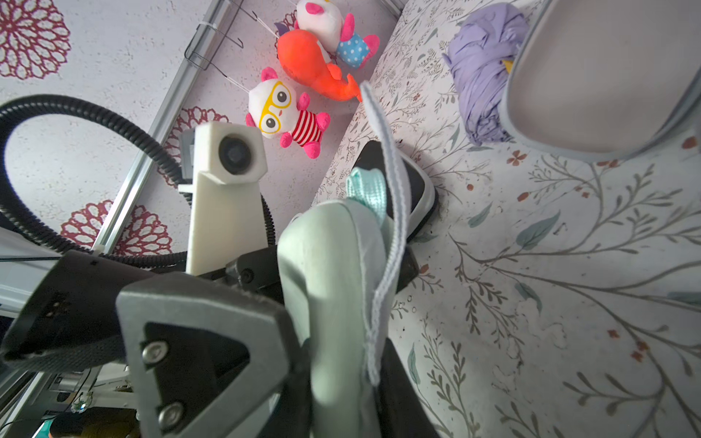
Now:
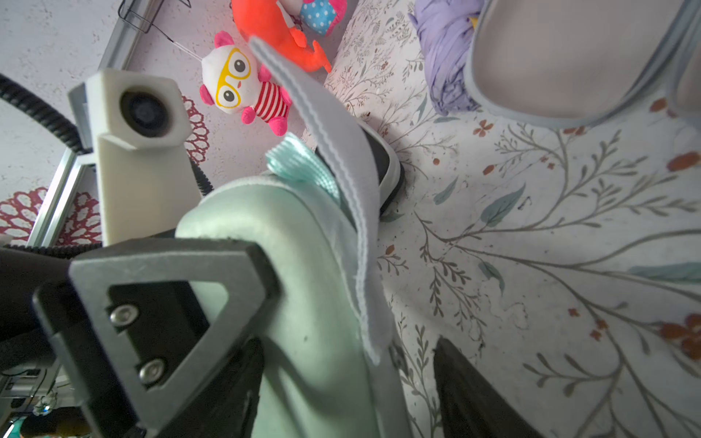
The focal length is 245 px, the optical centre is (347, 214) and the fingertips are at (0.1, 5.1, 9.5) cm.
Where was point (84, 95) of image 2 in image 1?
[193, 139]
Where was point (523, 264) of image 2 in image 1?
[560, 286]
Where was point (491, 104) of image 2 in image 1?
[525, 138]
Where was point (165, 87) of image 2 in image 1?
[252, 134]
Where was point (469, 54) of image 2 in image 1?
[504, 92]
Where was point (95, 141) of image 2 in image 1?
[195, 176]
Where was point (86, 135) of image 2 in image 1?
[187, 170]
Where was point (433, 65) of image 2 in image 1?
[468, 102]
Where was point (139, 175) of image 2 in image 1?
[222, 205]
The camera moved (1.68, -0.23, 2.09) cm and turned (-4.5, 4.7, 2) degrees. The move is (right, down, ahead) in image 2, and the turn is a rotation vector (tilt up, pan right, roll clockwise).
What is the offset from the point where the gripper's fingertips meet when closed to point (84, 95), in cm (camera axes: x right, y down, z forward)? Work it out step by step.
Match in image 1: (193, 139)
Lens distortion: small
Corrected for the turn = (193, 139) rotated by (4.5, -4.7, -2) degrees = (155, 119)
Parallax in x = 155 - 84 = 71 px
Pixels from centre = 155 - 347 = -192 px
Depth = (focal length · move right - pixels from centre · move ahead) / parallax = (245 · 1.68 - (-192) · 2.09) / 71 = (411.6 - (-401.28)) / 71 = 812.88 / 71 = 11.4 cm
Right of the camera ≈ -12.3 cm
Down from the camera ≈ -5.2 cm
Offset = (right, down, depth) - fingertips = (-12.3, -5.2, 11.4) - (0.1, 5.1, 9.5) = (-12.4, -10.3, 1.9) cm
Would closing now pinch that exact spot? no
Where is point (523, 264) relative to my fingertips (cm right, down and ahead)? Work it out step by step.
Match in image 1: (560, 286)
Lens distortion: small
Corrected for the turn = (560, 286) rotated by (4.5, -4.7, -2) degrees = (526, 255)
Parallax in y = 255 - 264 = -9 px, too small to triangulate
Depth by eye ≈ 14.0 cm
Right of the camera ≈ 10.1 cm
Down from the camera ≈ 2.6 cm
Offset = (right, down, depth) - fingertips = (10.1, 2.6, 14.0) - (0.1, 5.1, 9.5) = (10.0, -2.5, 4.5) cm
Would closing now pinch that exact spot? no
